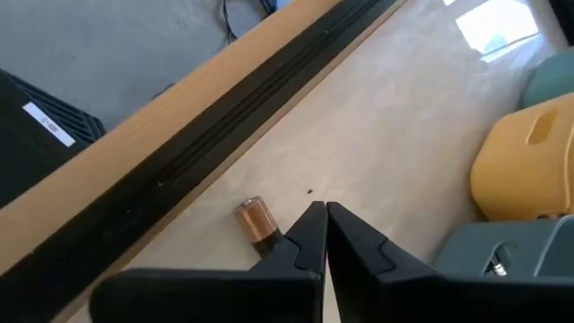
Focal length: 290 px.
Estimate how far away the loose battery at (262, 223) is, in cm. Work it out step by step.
Actual size: about 1.3 cm
Endpoints: (246, 233), (272, 218)
Size in the image = sqrt((272 - 246)^2 + (233 - 218)^2) = 30 px
Distance from the camera = focal length * actual size / size in the image = 290 * 1.3 / 30 = 12.6 cm
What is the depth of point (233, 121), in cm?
12.3
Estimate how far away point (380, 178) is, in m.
0.17
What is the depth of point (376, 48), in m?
0.18
